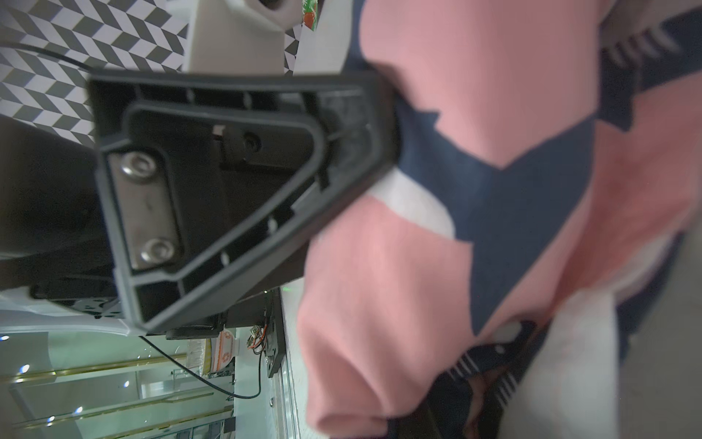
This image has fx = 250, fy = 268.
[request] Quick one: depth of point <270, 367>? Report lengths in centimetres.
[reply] ~38.2 cm
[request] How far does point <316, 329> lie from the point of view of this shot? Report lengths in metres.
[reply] ~0.062 m
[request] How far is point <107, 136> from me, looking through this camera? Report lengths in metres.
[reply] ~0.066 m
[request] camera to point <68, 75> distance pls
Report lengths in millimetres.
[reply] ~462 mm
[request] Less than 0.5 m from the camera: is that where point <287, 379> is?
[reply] yes
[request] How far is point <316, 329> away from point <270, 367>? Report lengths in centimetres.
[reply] ~38.9 cm
